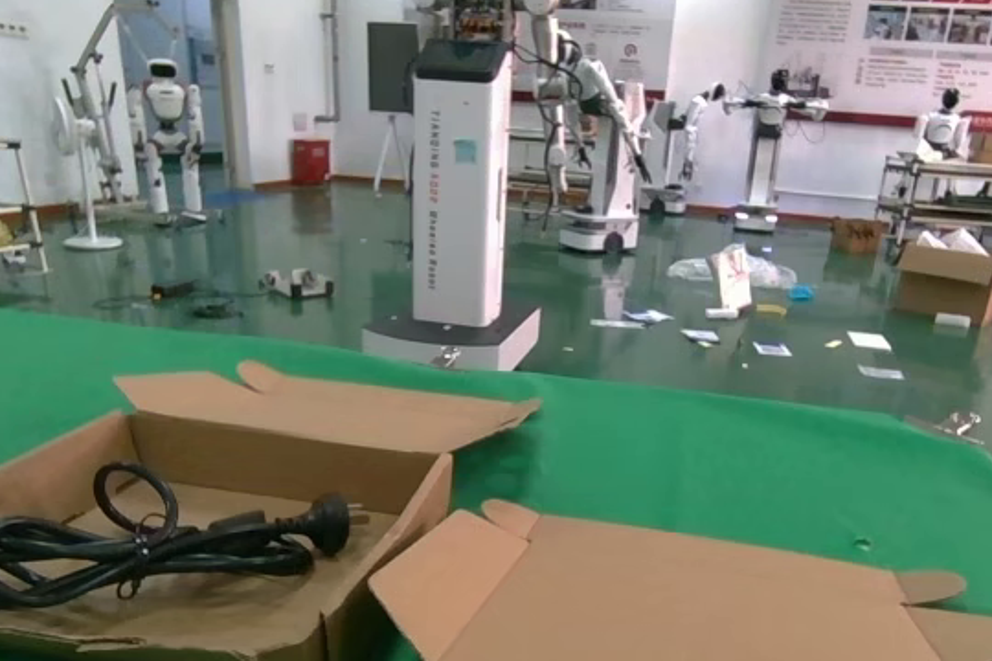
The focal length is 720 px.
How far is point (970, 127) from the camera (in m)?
6.355
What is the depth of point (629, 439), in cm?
65.6
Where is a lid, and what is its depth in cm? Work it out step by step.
Pixel: (357, 414)
Endpoints: (116, 378), (502, 430)
Size in the image = √((502 - 116)² + (430 - 378)²) = 389 px
True size ≈ 31.4 cm
Depth = focal length · true size / size in the image = 720 · 31.4 / 389 = 58.1 cm
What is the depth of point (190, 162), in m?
5.689
